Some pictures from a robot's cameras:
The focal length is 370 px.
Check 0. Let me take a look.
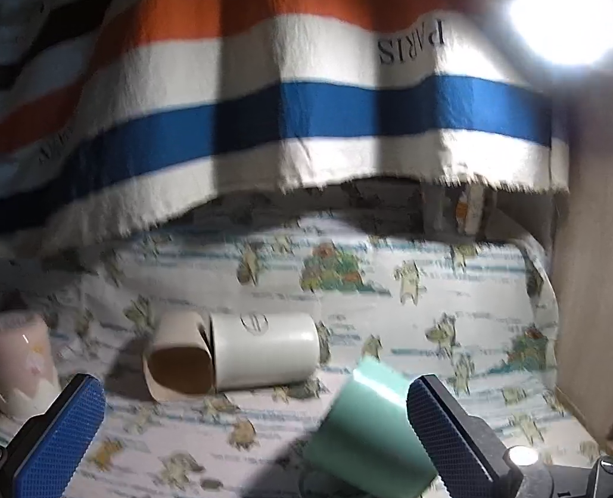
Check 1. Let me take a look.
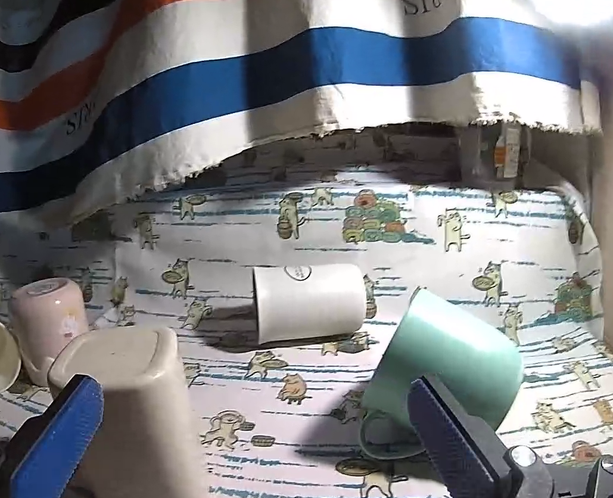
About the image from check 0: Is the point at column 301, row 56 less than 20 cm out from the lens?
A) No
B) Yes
A

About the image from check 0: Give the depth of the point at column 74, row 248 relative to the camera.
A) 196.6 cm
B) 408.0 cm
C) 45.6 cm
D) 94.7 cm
C

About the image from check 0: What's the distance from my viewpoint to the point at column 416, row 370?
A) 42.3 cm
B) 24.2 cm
A

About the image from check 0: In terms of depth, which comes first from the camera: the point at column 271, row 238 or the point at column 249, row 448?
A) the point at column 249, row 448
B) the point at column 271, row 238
A

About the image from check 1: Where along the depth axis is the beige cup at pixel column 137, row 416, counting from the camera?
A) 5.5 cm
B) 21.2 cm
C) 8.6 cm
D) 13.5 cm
D

